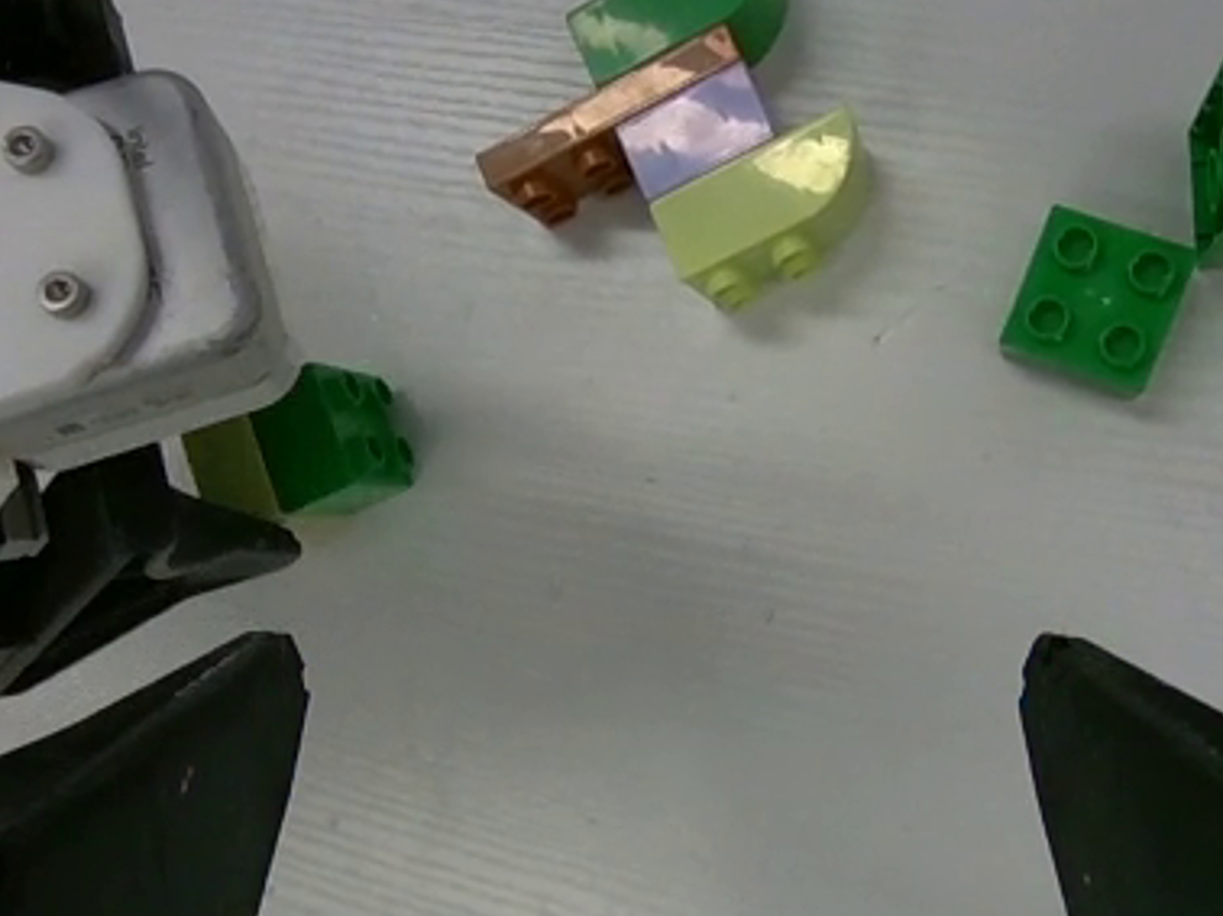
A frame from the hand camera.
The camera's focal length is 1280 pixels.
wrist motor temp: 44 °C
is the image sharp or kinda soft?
A bit soft, low detail
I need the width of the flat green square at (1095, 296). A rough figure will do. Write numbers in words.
Three centimetres
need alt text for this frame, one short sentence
Wrist-camera view of colourful toy building bricks on a pale tabletop, with a second robot gripper at the left.
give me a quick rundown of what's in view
Toy bricks in green, brown, lavender and yellow-green sit on a light, grained surface. A white and black robot gripper comes in from the left, over a green and yellow-green piece. Two dark fingertips show at the bottom corners, with clear table between them.
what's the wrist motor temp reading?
44 °C
